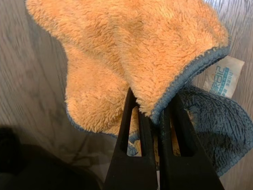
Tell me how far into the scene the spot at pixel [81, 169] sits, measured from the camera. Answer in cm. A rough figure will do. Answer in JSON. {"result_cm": 57}
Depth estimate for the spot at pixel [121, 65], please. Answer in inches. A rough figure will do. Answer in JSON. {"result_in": 5}
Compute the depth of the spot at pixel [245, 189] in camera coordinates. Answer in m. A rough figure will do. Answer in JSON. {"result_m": 0.55}
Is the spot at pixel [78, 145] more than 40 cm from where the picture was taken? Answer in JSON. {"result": true}
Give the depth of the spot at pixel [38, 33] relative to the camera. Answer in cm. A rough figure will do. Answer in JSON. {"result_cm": 44}
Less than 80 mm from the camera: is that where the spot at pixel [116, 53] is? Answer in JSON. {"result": false}
